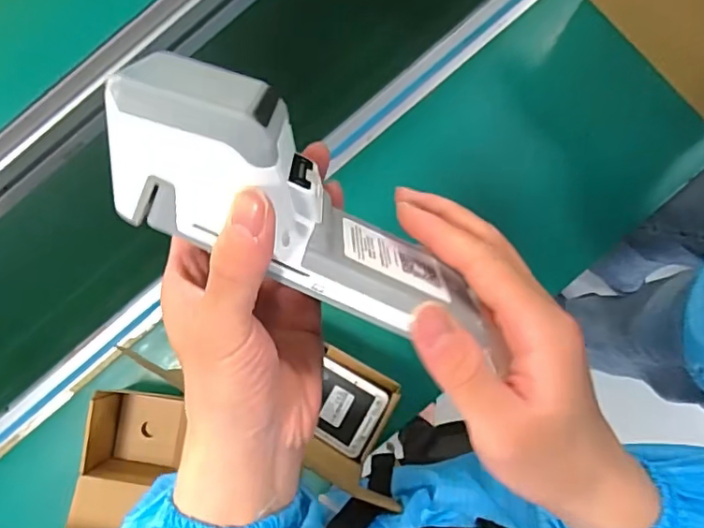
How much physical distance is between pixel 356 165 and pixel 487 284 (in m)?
0.48

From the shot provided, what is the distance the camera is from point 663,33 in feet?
2.24

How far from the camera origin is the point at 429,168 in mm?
725

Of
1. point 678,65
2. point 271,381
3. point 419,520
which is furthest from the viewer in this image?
point 678,65

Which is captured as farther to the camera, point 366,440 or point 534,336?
point 366,440

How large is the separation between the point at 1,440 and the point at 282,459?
0.62 metres

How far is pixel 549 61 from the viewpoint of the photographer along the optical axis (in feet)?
2.38

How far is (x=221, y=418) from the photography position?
246 mm

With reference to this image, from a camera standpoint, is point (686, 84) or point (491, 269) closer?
point (491, 269)

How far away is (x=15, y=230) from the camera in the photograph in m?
0.69

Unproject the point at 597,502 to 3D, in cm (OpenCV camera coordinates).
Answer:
(11.1, 10.8, 26.2)

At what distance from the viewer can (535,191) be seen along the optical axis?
694 mm

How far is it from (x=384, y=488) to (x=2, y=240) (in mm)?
558

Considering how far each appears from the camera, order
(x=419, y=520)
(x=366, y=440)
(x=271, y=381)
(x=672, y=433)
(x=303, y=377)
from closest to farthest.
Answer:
(x=271, y=381) < (x=303, y=377) < (x=419, y=520) < (x=366, y=440) < (x=672, y=433)

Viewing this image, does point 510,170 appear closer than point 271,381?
No

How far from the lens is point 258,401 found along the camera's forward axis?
0.25m

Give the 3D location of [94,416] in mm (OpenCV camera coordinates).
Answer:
(-302, 178, 631)

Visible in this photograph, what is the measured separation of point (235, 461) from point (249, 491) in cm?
1.8

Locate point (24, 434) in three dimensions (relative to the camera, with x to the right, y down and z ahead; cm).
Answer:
(-43.4, 22.7, 70.7)

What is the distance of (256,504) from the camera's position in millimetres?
264

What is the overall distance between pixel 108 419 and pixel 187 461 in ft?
1.45

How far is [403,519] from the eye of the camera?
0.44 metres

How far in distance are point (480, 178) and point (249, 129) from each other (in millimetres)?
539
